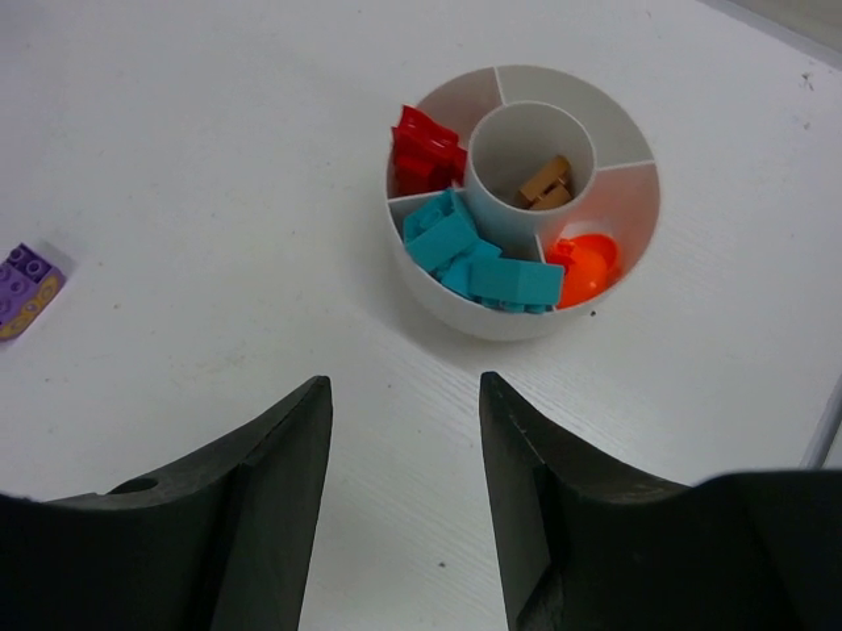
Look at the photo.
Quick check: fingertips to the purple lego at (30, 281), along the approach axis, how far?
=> 15.7 cm.
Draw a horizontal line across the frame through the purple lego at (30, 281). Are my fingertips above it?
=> No.
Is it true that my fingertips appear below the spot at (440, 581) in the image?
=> No.
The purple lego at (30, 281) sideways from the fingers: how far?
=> Left 25.3 cm.
